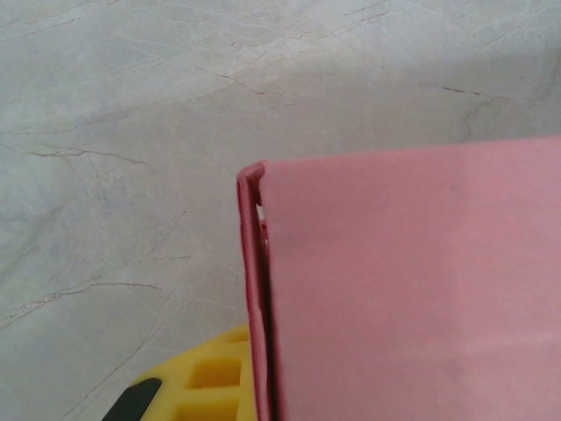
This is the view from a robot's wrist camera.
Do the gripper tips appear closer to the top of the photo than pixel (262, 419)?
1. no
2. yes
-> 2. yes
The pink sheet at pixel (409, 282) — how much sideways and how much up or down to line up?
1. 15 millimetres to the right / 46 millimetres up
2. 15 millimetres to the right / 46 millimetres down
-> 1. 15 millimetres to the right / 46 millimetres up
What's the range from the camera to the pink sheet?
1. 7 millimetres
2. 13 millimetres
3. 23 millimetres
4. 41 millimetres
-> 4. 41 millimetres
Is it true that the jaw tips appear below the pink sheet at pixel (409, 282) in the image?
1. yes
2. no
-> 1. yes
